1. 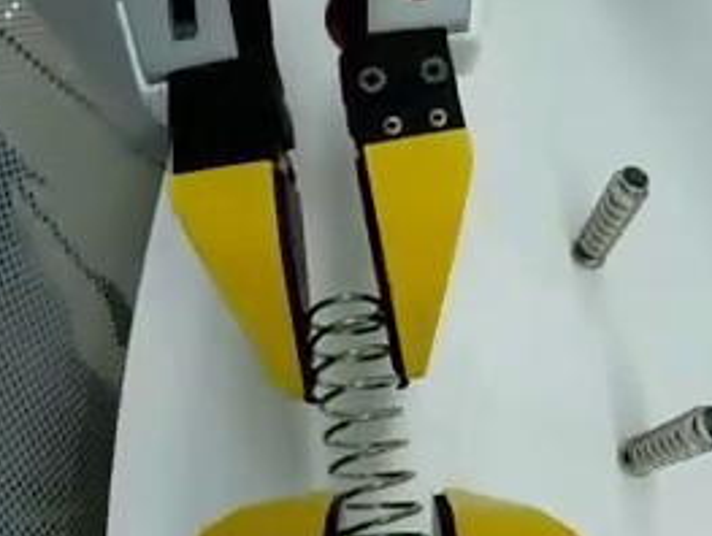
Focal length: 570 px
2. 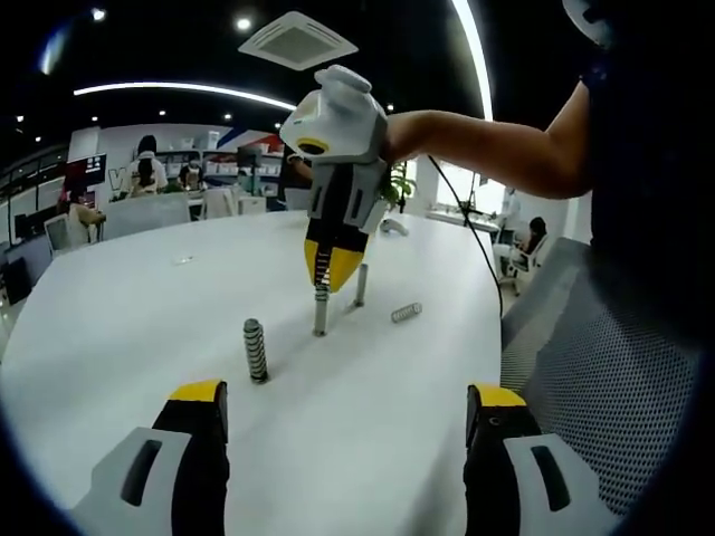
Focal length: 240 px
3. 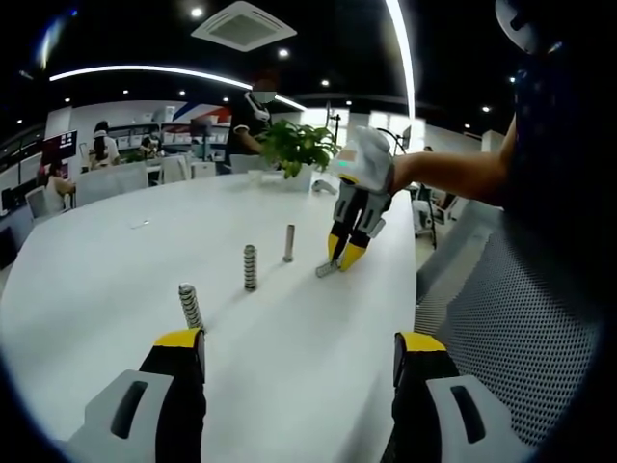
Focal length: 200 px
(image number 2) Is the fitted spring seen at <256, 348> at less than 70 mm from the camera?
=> No
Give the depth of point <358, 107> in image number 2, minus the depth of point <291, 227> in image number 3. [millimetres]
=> -151 mm
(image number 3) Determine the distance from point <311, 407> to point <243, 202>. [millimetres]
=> 614 mm
